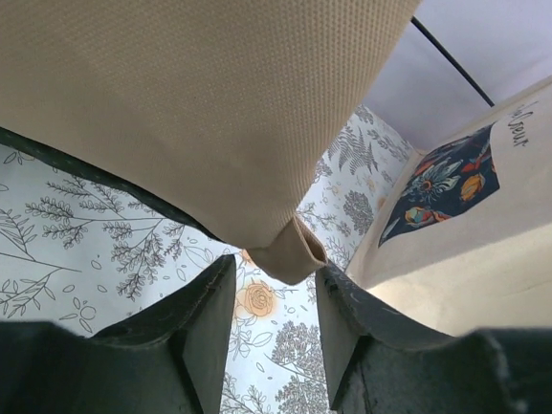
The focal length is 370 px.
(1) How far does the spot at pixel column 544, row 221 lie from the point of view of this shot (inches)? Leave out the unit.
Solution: 10.0
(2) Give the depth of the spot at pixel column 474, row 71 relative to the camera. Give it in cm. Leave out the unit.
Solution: 50.9
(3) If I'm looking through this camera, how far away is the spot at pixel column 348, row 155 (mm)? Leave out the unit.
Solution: 474
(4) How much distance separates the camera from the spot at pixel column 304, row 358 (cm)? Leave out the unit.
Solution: 29.9
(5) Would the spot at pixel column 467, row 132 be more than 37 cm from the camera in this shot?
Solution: Yes.
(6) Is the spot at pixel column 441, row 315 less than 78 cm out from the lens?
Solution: Yes.
